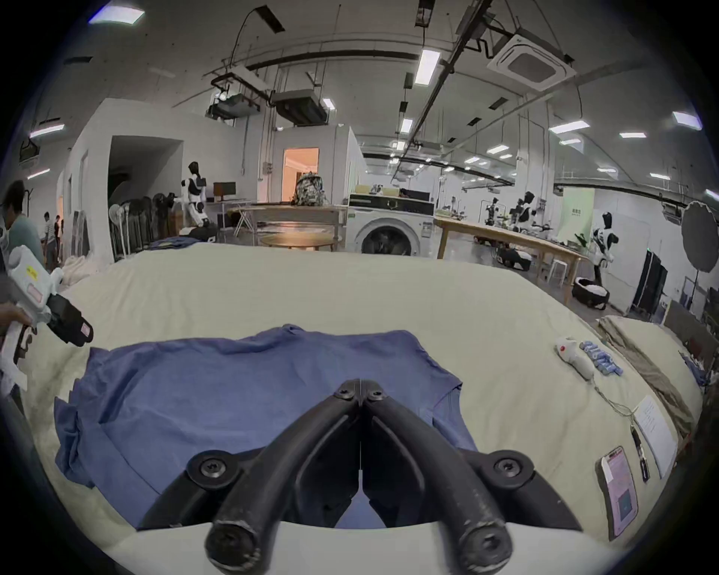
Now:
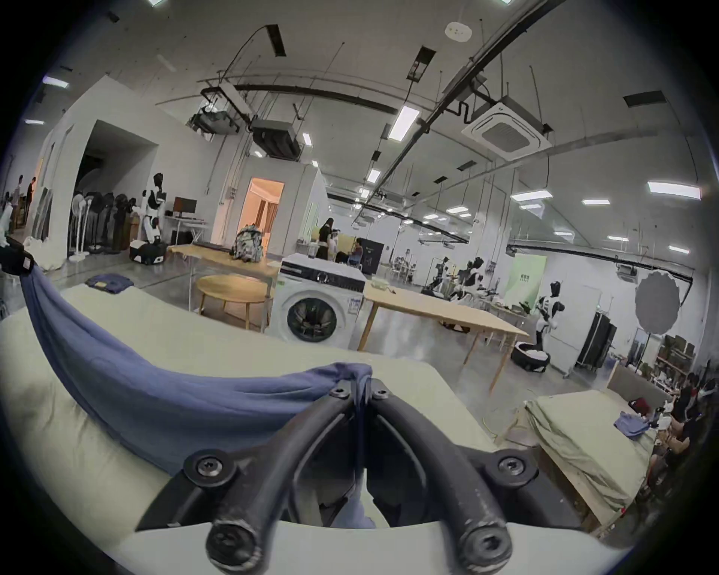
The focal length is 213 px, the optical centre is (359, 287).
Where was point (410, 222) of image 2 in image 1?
[451, 170]
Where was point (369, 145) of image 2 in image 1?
[395, 96]
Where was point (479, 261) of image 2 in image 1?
[529, 195]
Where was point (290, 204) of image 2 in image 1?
[329, 166]
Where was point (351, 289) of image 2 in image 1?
[421, 213]
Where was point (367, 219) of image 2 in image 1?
[406, 173]
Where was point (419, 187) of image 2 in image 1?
[454, 132]
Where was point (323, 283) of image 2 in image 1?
[393, 209]
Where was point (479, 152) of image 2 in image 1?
[507, 89]
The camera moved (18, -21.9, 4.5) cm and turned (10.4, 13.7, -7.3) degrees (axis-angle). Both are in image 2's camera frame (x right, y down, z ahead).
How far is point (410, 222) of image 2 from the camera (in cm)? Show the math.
Same point in image 1: (451, 170)
Lens distortion: too large to triangulate
Depth ≈ 785.4 cm
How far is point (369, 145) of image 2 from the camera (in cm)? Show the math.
Same point in image 1: (395, 96)
Lens distortion: too large to triangulate
Depth ≈ 709.3 cm
